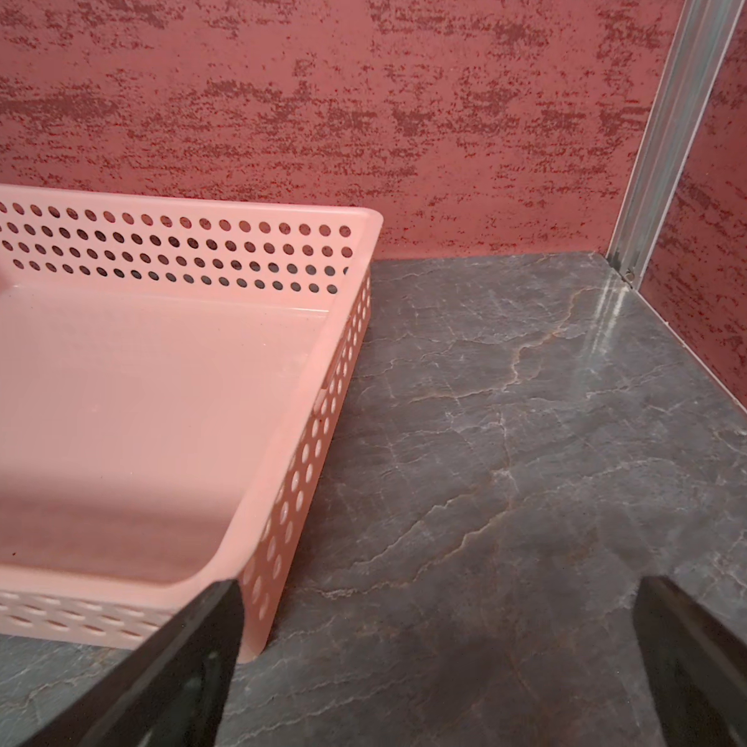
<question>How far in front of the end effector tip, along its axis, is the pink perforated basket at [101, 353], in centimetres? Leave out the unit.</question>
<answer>22</answer>
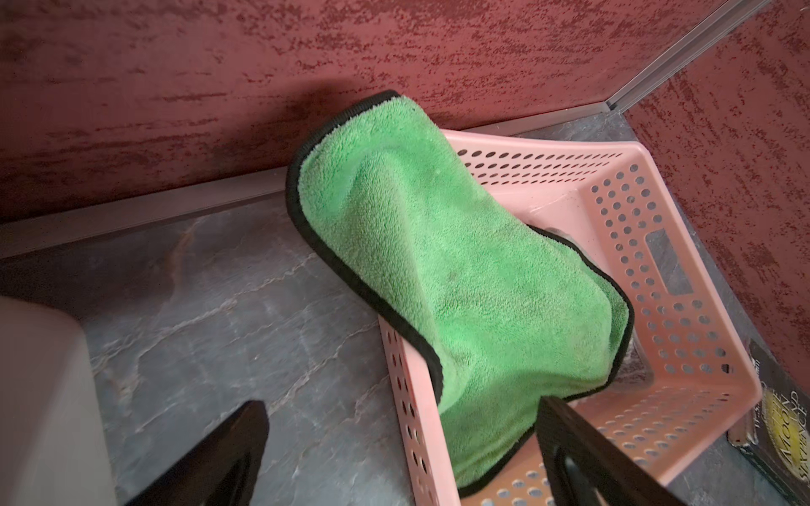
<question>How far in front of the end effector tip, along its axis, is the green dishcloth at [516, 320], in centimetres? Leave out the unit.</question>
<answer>12</answer>
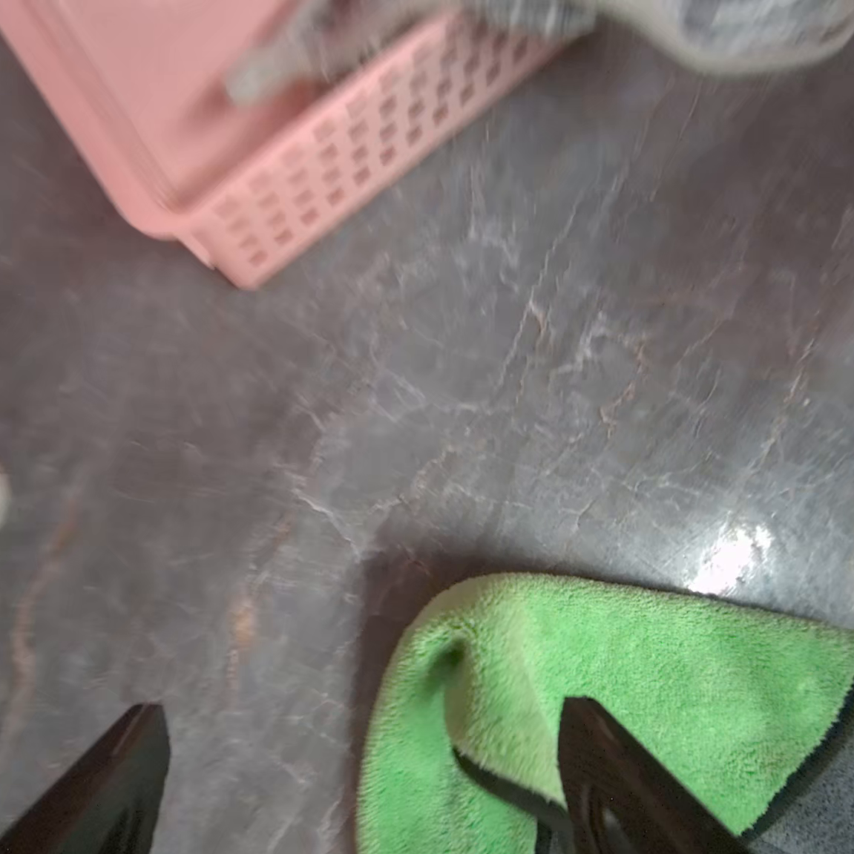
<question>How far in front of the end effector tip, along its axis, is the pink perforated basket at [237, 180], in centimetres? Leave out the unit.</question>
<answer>13</answer>
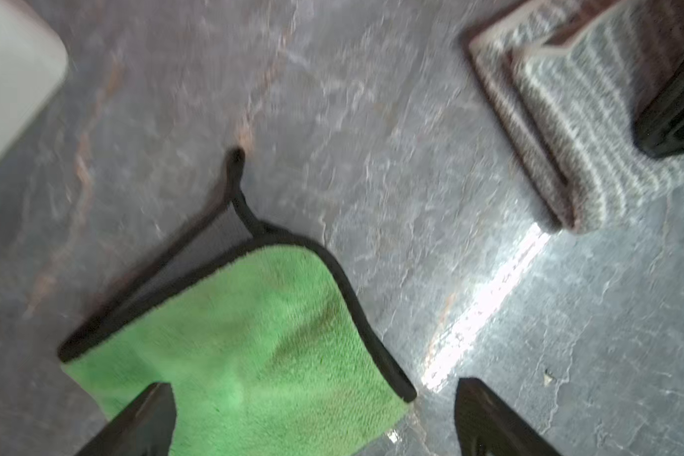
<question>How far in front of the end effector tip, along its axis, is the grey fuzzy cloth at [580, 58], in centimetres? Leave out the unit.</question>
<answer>17</answer>
